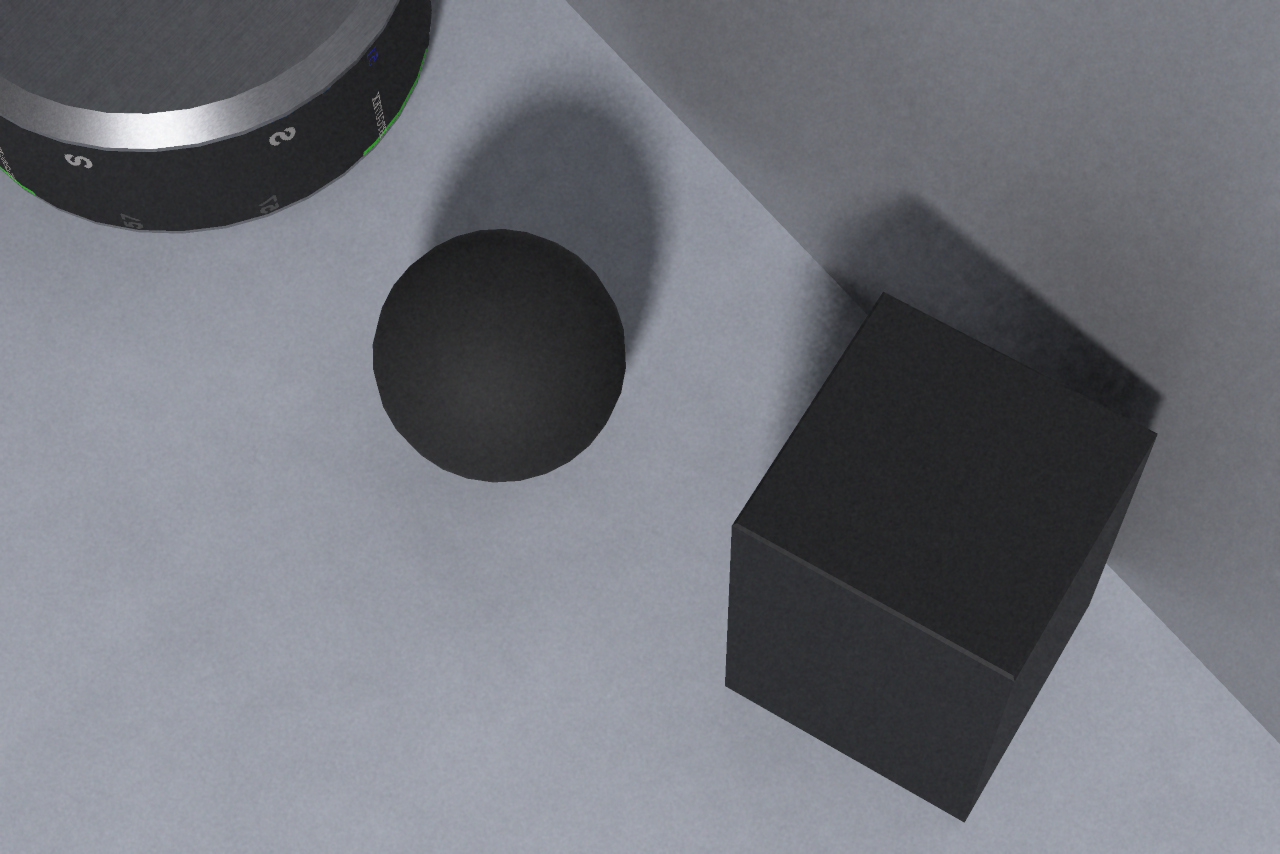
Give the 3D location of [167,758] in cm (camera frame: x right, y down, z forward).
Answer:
(-7.3, 5.1, 38.6)

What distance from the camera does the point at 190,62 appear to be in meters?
0.399

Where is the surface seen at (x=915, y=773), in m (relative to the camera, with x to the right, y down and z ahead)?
(0.041, 0.052, 0.373)

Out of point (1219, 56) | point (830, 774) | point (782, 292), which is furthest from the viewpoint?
point (782, 292)

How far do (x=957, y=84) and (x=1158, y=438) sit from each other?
0.059m

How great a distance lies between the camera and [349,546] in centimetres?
40.0

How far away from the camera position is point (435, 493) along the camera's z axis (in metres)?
0.404

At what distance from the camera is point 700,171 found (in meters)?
0.430

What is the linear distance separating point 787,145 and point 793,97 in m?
0.015

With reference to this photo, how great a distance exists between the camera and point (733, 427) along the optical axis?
408 mm

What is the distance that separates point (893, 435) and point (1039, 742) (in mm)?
73

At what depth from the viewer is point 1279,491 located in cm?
33.4

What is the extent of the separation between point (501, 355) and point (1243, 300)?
114 millimetres

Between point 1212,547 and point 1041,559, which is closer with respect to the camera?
point 1041,559

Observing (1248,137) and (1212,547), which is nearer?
(1248,137)

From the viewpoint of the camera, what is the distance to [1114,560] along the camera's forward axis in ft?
1.292

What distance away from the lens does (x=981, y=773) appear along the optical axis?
35.7cm
